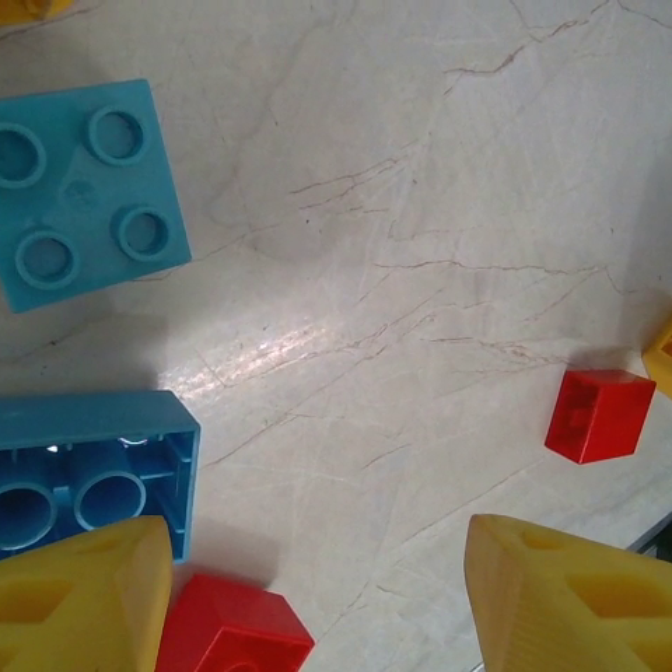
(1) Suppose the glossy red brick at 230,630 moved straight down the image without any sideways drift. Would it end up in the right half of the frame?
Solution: no
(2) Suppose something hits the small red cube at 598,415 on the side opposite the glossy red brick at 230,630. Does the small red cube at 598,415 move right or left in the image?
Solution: left
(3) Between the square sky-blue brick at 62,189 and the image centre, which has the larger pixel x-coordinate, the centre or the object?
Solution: the centre
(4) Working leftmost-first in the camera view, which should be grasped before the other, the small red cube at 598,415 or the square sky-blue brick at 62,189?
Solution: the square sky-blue brick
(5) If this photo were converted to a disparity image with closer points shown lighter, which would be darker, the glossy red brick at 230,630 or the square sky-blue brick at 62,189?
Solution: the glossy red brick
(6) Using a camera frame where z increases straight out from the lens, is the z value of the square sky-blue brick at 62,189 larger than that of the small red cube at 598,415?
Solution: no
